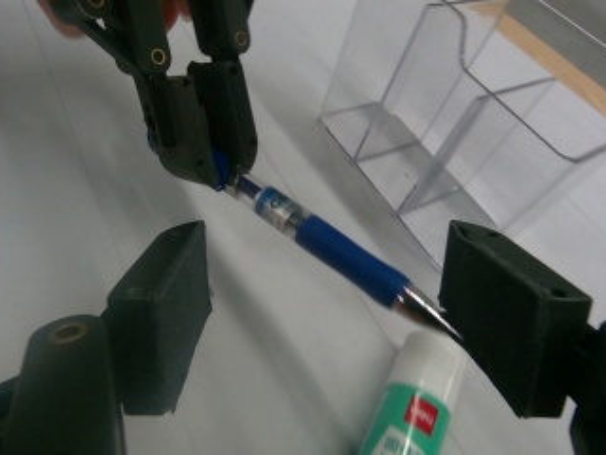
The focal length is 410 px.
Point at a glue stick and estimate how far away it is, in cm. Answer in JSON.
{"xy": [408, 431], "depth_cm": 13.8}
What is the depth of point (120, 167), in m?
0.21
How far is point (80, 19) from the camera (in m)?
0.12
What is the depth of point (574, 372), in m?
0.07
